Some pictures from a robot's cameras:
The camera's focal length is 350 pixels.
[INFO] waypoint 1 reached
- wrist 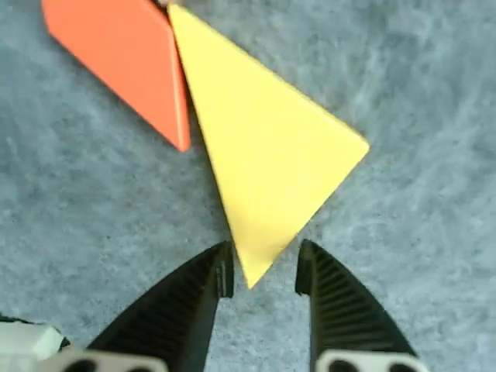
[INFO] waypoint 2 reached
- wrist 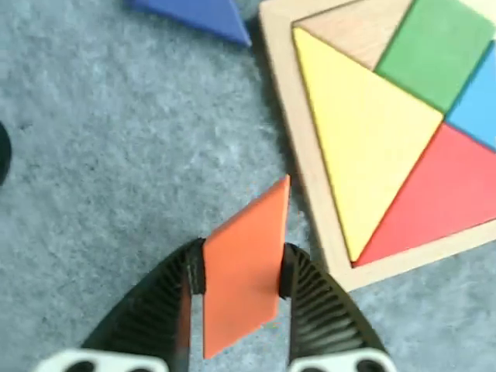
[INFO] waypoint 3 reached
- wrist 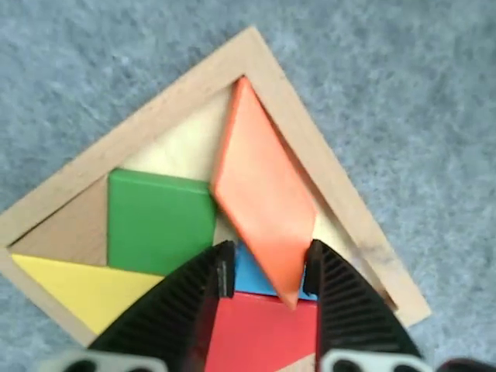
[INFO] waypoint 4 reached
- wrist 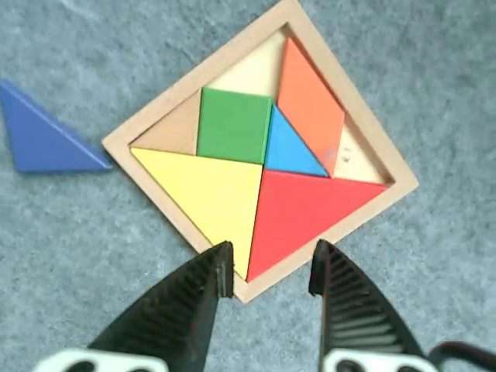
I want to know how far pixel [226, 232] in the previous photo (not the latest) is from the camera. Roughly 12.1cm.
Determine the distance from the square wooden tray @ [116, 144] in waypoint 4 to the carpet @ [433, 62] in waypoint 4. Roughly 16.9cm.
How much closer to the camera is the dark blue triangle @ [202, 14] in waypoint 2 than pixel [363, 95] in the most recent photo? 6.3cm.
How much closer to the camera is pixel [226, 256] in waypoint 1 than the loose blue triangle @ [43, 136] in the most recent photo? 6.1cm.
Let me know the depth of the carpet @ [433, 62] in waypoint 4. Roughly 18.3cm.
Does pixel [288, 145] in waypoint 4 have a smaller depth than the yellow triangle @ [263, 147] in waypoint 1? No.
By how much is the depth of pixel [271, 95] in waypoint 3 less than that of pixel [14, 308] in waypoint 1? 6.1cm.
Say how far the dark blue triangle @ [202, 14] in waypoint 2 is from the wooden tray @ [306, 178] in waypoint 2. Roughly 7.1cm.
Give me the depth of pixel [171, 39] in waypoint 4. Roughly 17.4cm.
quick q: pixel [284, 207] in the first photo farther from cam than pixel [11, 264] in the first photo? No.
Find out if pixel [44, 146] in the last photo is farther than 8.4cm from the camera Yes.
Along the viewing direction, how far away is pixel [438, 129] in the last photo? Roughly 19.1cm.
